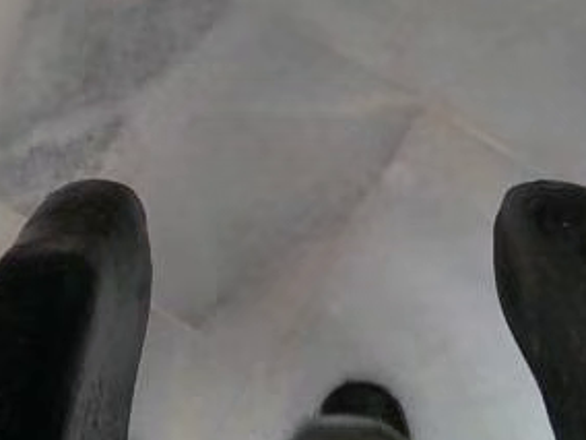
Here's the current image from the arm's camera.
Query: Let me know the depth of the point at (322, 164). Give it in inches. Answer in JSON.
Result: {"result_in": 25.8}
Query: Estimate depth: the point at (209, 166). Give it in inches. Answer in JSON.
Result: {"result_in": 26.3}
Query: Check whether the distance from the camera to the point at (168, 325) is below 10 in. Answer in JSON.
Result: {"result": false}
Query: please estimate depth for the point at (236, 69)
Give it in inches. Answer in JSON.
Result: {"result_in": 26.6}
Query: Give the depth of the point at (261, 374) relative to the camera. Give it in inches. Answer in JSON.
Result: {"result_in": 25.4}
Query: does the camera sit more than 15 in from the point at (388, 257)
Answer in JSON.
Result: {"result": true}
